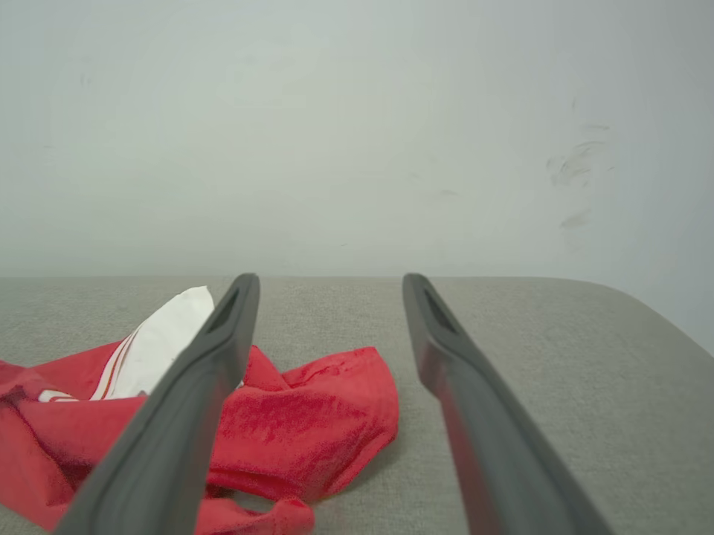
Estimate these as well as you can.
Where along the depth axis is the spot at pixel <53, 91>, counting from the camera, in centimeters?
Its depth is about 49.6 centimeters.

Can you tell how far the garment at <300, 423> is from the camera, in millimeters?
It's 195 millimeters away.

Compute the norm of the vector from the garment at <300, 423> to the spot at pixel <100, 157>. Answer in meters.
0.576 meters or so.

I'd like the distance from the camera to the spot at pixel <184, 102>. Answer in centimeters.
About 51.1 centimeters from the camera.

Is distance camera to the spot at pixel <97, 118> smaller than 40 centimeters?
no

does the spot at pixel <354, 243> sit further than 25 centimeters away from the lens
yes

